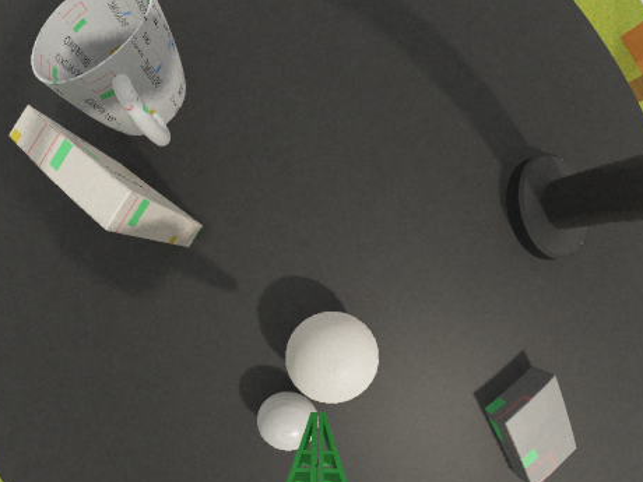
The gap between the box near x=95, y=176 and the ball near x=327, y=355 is 8.9 cm.
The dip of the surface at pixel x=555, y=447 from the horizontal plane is 0°.
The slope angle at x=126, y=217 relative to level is 90°.
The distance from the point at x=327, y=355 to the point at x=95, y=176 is 13.7 cm.
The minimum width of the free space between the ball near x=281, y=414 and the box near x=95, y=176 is 11.3 cm.
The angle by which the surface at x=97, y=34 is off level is 87°.
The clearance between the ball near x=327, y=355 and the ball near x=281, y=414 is 0.7 cm.
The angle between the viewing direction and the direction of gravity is 7°.
